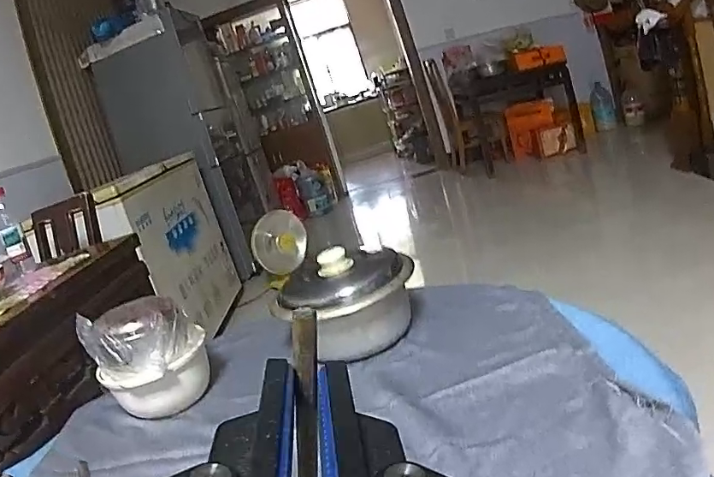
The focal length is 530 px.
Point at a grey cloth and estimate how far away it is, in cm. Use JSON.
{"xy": [496, 395], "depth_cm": 53.5}
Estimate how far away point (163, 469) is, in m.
0.59
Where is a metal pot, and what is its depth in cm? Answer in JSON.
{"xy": [358, 295], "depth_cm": 70.0}
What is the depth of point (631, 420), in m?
0.40
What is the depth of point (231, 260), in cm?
300.8
